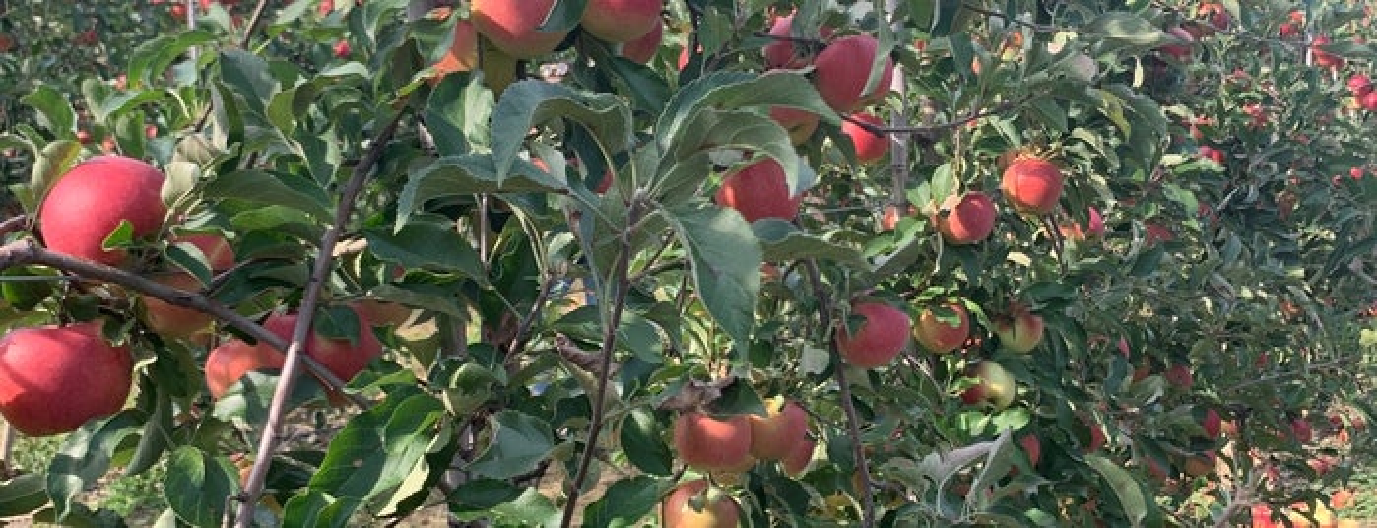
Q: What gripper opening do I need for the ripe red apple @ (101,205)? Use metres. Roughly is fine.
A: 0.08 meters
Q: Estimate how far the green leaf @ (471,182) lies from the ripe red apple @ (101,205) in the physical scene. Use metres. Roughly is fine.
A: 0.25 meters
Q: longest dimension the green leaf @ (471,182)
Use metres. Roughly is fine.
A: 0.08 meters
